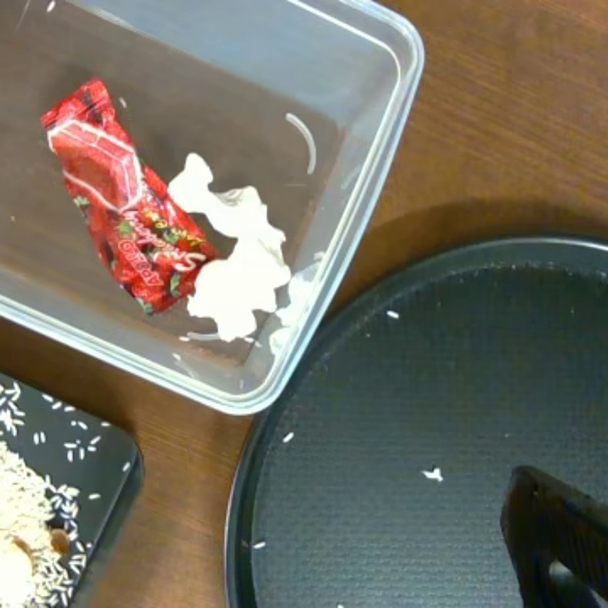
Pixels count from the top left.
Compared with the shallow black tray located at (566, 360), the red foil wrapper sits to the left in the photo.
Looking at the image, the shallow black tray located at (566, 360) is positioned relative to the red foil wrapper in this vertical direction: down.
